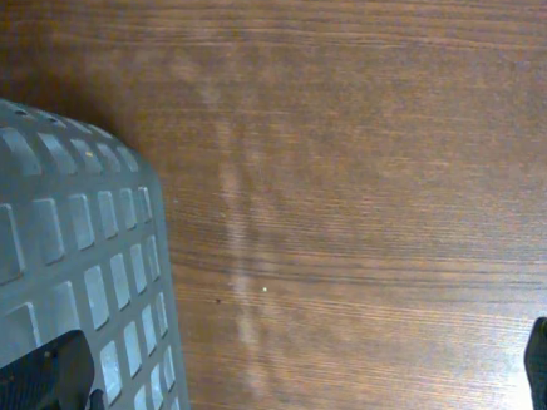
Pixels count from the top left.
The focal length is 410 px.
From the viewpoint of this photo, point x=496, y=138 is 10.1 inches away.
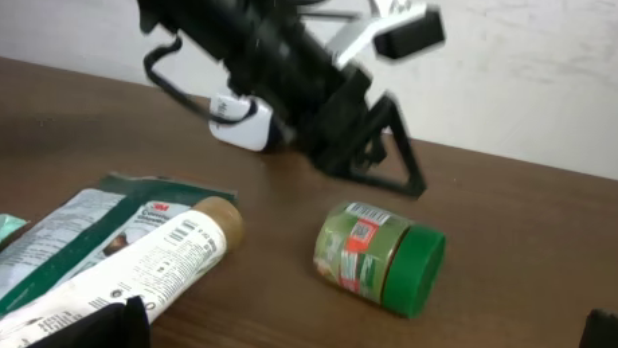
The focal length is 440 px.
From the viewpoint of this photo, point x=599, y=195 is 20.0 inches away.
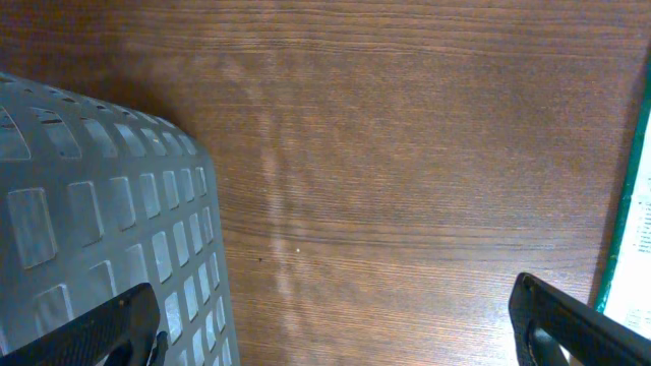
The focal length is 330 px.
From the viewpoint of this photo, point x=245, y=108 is 11.5 inches away.
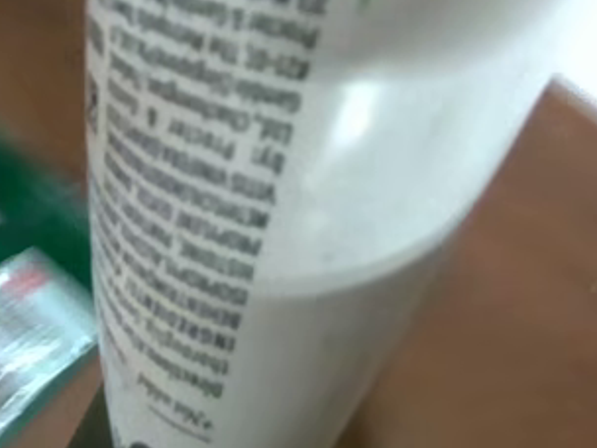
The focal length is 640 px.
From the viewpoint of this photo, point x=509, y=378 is 16.6 inches away.
